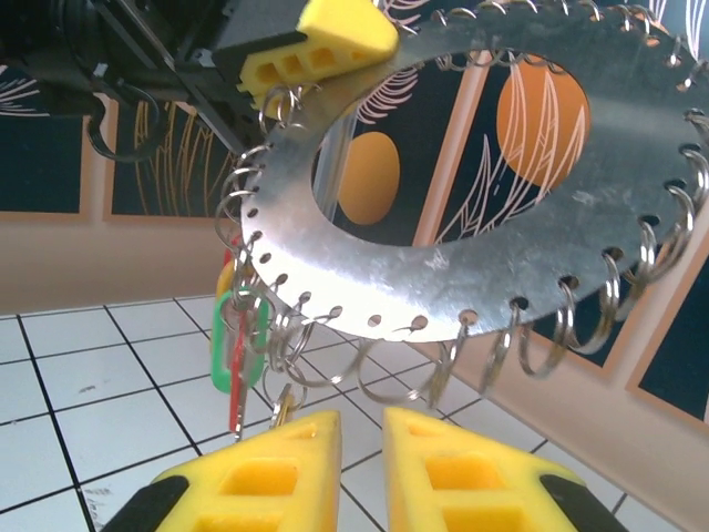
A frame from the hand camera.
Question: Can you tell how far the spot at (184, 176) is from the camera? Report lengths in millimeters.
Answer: 717 mm.

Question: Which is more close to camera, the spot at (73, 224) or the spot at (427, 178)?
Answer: The spot at (73, 224).

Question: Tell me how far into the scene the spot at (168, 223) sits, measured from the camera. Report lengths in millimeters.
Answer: 726 mm.

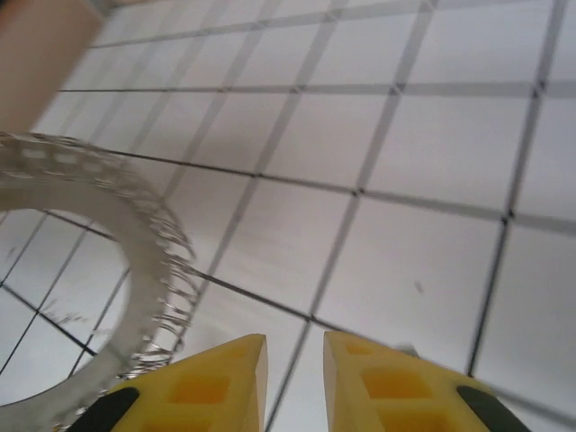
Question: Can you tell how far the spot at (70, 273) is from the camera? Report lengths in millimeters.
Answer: 382 mm.

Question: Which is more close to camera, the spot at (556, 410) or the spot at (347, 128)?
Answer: The spot at (556, 410).

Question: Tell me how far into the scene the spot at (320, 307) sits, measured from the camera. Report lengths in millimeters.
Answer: 245 mm.

